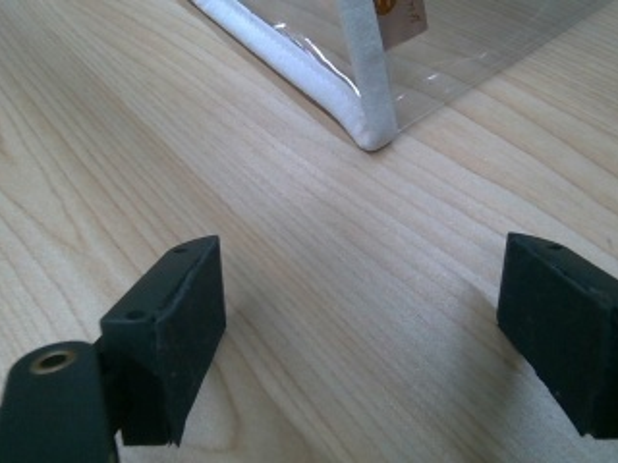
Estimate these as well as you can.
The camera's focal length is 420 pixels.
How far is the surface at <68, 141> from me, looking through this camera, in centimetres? 13.7 centimetres.
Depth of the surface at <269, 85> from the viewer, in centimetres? 14.7 centimetres.
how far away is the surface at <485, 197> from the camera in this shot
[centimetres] 12.0 centimetres.
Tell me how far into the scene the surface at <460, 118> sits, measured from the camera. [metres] 0.136 metres.
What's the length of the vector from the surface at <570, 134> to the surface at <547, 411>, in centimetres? 8.8 centimetres.
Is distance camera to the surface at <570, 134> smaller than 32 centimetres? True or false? True.
